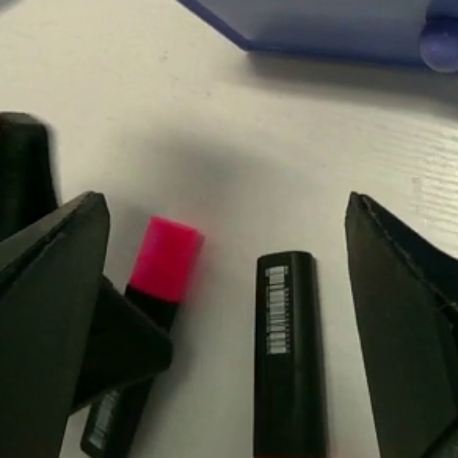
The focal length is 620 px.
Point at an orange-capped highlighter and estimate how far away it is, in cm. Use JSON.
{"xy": [290, 413], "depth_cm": 21.4}
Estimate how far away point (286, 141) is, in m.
0.27
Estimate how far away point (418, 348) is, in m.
0.09
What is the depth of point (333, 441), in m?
0.22
